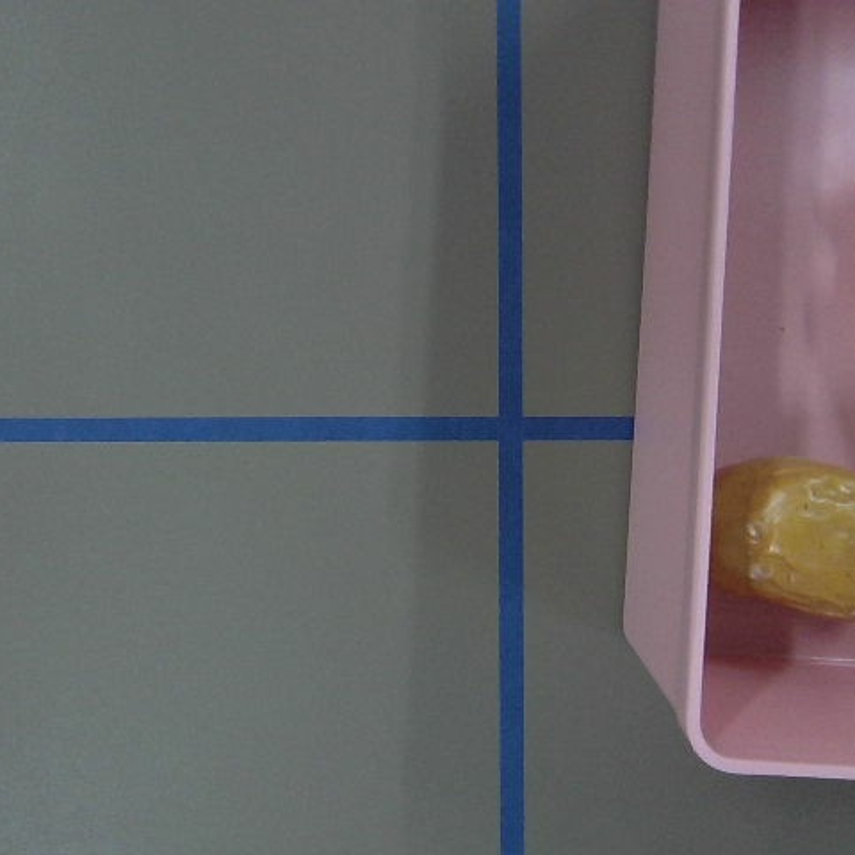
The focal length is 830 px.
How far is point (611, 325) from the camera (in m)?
0.349
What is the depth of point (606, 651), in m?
0.350
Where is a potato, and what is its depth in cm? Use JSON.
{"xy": [816, 538], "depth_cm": 30.0}
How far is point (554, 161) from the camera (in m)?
0.349
